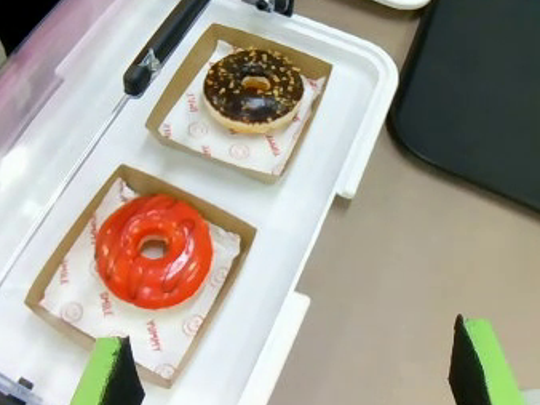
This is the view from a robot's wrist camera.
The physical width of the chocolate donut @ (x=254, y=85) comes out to 92 mm.
